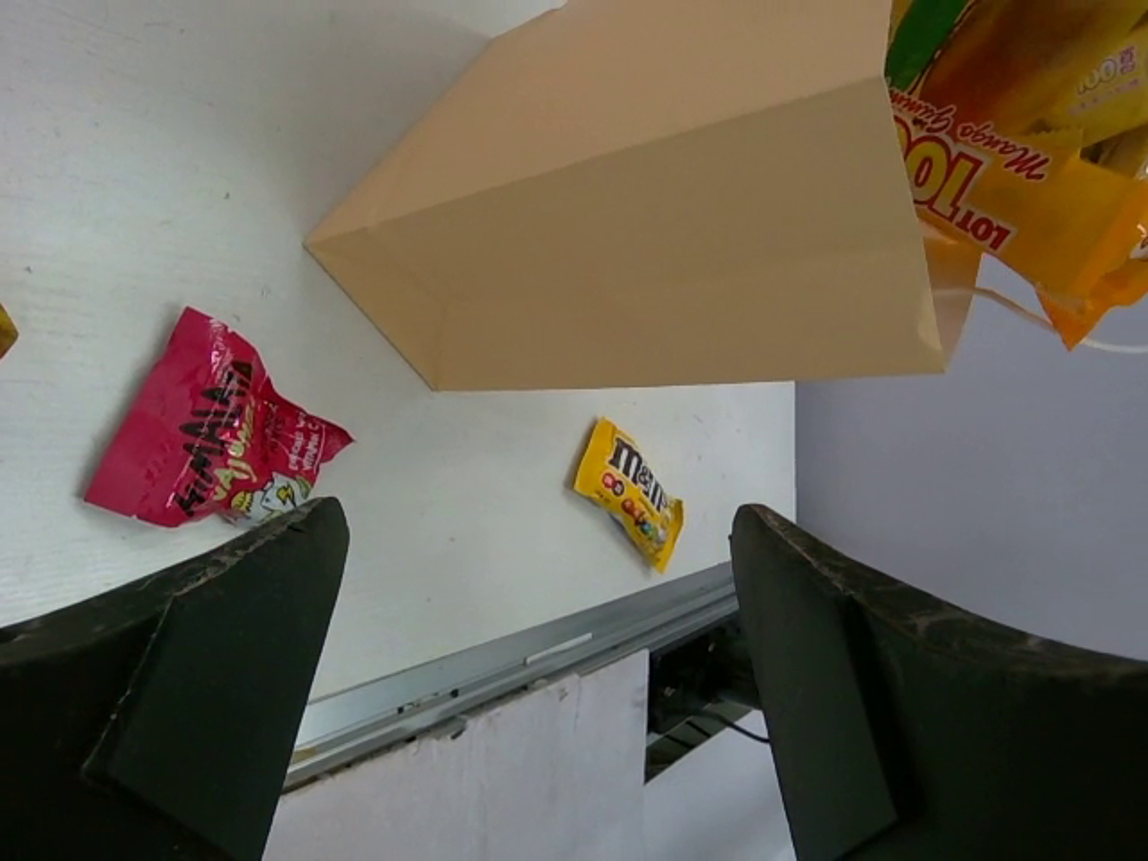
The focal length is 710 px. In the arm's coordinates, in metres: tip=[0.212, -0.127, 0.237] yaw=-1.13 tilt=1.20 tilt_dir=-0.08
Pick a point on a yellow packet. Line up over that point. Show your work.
Yellow packet: pixel (616, 476)
Spot straight below the gripper: (142, 496)
Gap right in the image ≈ 0.316 m
Gap up in the image ≈ 0.010 m
Image right, in the arm's axes = (cos(yaw), sin(yaw)) = (cos(-1.13), sin(-1.13)) = (0.427, -0.904)
Image up, in the arm's axes = (-sin(yaw), cos(yaw)) = (0.904, 0.427)
Move = gap right × image right + gap up × image up = 0.316 × (0.427, -0.904) + 0.010 × (0.904, 0.427) = (0.144, -0.281) m
Goal = tip + move = (0.212, -0.127) + (0.144, -0.281) = (0.356, -0.408) m
Length of the move = √(0.144² + (-0.281)²) = 0.316 m
Lined up to begin with (within 0.02 m)? 0.316 ≥ 0.02, so no
